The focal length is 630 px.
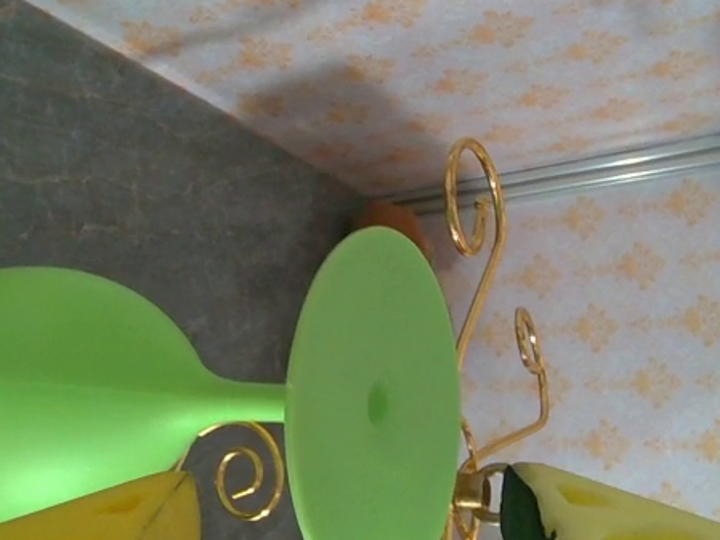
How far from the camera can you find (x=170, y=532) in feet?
0.259

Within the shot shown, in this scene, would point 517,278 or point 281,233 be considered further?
point 517,278

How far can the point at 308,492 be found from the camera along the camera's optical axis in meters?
0.104

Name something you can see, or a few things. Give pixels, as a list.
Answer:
- green glass [148, 398]
- thin gold wire rack [478, 221]
- lime-green plastic wine glass [4, 391]

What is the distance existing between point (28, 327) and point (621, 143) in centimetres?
74.7

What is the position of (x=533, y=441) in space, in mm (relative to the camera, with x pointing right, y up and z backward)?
(223, -220, -815)

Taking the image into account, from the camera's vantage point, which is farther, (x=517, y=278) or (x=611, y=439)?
(x=517, y=278)

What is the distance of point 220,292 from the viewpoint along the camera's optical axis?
605mm

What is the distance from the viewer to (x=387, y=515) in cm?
12.6

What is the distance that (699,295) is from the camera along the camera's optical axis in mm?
749

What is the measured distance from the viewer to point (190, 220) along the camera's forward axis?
579 mm

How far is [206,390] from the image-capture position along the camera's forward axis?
15.6 centimetres

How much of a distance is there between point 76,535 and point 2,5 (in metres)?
0.476

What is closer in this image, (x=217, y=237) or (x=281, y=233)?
(x=217, y=237)

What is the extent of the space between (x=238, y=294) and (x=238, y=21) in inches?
10.24

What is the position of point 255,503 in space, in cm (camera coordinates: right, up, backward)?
(-10.3, -23.0, -61.9)

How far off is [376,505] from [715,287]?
744mm

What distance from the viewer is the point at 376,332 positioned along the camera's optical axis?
0.132 meters
